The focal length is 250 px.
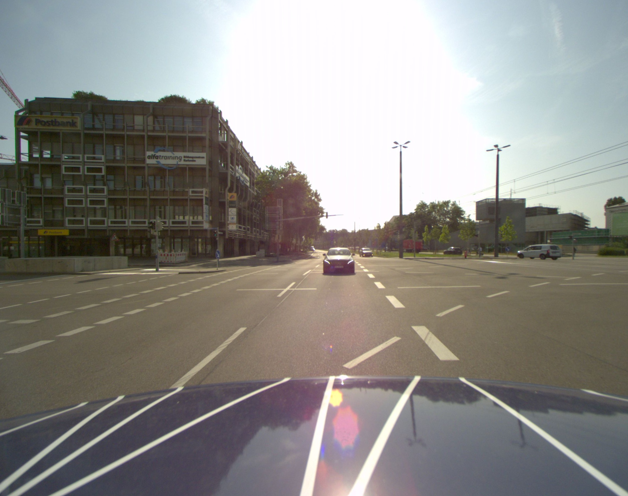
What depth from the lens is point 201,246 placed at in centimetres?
4229

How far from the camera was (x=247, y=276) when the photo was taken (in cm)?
1422

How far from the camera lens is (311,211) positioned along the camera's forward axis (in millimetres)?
51863

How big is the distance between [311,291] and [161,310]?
4660 millimetres

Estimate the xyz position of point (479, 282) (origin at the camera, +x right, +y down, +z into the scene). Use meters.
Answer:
(7.10, 1.49, 10.25)

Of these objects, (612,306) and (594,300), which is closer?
(612,306)

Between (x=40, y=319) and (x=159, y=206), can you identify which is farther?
(x=159, y=206)

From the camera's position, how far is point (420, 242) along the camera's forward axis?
60.9m

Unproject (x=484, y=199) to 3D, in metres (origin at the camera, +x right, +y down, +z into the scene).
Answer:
(42.32, -11.87, 59.40)

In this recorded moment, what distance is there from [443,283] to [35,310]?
13.5 metres

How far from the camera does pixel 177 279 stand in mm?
13574

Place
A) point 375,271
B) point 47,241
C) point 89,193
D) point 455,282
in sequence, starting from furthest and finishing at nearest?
point 47,241 > point 89,193 > point 375,271 > point 455,282

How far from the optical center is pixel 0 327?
6.35m

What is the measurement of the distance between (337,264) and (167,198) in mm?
29518

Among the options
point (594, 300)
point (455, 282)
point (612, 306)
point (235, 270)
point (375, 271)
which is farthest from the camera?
point (235, 270)

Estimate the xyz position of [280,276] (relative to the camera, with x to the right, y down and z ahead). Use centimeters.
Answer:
(-180, 159, 1413)

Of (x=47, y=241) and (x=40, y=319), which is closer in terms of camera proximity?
(x=40, y=319)

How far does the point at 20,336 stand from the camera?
563 centimetres

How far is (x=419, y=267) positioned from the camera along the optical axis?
56.3ft

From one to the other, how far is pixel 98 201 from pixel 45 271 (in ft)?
80.3

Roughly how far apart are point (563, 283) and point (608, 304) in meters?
3.83

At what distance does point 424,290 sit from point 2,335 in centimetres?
1107

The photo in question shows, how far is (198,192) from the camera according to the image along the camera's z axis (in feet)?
115
